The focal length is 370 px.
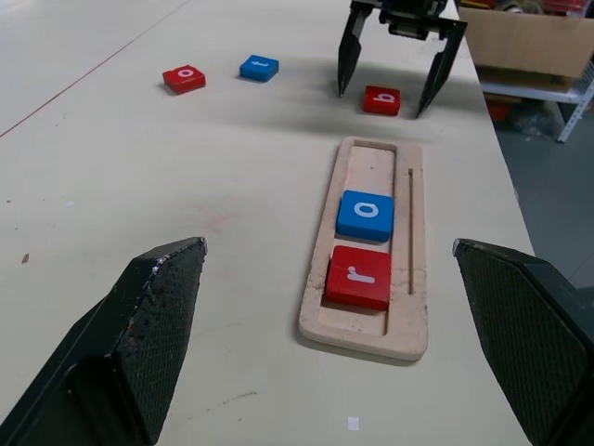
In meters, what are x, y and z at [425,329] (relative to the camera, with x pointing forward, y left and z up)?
(0.185, -0.064, -0.053)

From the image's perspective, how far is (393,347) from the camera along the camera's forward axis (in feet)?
0.581

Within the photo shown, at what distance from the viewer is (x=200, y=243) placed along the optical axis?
10.2cm

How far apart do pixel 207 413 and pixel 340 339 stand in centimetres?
7.0

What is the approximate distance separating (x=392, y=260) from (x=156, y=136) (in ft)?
0.719

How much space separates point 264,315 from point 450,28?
274 millimetres

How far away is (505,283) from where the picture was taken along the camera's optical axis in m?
0.079

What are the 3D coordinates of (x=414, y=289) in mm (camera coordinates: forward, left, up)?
(201, -64, -35)

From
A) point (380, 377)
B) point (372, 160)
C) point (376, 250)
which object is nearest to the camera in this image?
point (380, 377)

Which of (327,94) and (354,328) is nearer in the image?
(354,328)

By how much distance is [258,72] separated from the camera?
366 millimetres

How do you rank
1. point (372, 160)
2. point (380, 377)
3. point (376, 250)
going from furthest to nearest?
1. point (372, 160)
2. point (376, 250)
3. point (380, 377)

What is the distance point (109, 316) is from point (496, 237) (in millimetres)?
239

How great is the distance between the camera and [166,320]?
0.245 ft

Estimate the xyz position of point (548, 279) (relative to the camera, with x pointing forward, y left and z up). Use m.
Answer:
(0.071, -0.049, -0.011)

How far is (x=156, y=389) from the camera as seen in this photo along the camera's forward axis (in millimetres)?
69

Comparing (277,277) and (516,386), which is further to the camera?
(277,277)

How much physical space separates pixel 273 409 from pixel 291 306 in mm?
54

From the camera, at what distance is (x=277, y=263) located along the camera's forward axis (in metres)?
0.222

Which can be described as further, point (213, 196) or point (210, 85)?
point (210, 85)

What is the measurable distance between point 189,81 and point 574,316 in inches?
14.12

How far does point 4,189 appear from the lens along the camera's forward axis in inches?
10.19

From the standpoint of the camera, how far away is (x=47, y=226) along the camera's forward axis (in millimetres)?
237
